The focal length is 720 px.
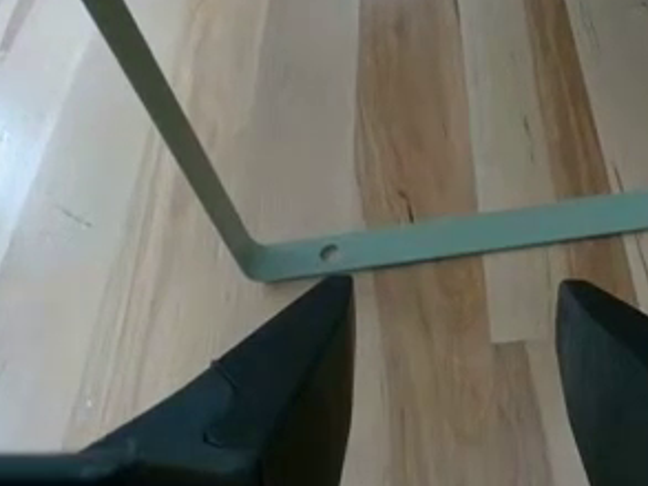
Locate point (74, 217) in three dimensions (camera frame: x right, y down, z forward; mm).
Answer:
(-97, -11, 294)

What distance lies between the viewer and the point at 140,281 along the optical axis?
26.7cm

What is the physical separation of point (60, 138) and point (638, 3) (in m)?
0.25

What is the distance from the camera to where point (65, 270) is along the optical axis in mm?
280

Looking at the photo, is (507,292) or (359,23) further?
(359,23)

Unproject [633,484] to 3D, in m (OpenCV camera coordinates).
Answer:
(0.035, 0.027, 0.078)

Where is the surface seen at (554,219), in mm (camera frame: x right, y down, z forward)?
(77, -8, 232)

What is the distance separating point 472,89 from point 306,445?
224 mm

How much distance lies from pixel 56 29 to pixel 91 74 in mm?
49

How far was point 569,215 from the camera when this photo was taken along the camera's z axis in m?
0.23

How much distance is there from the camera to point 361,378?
0.22 metres

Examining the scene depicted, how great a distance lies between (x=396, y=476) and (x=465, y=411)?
0.03 m

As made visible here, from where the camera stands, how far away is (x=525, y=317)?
0.22 metres

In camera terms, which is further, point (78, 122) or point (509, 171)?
point (78, 122)

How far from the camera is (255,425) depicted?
2.53 inches

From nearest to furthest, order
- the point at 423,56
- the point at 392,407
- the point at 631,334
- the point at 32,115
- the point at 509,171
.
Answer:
1. the point at 631,334
2. the point at 392,407
3. the point at 509,171
4. the point at 423,56
5. the point at 32,115

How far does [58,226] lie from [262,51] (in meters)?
0.11

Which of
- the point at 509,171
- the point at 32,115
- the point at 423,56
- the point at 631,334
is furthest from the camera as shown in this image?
the point at 32,115

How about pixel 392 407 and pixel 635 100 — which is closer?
pixel 392 407

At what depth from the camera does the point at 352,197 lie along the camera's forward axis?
260mm

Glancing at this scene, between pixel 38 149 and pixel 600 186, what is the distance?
0.772 ft

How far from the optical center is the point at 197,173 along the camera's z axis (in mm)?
213

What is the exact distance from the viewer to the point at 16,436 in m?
0.24
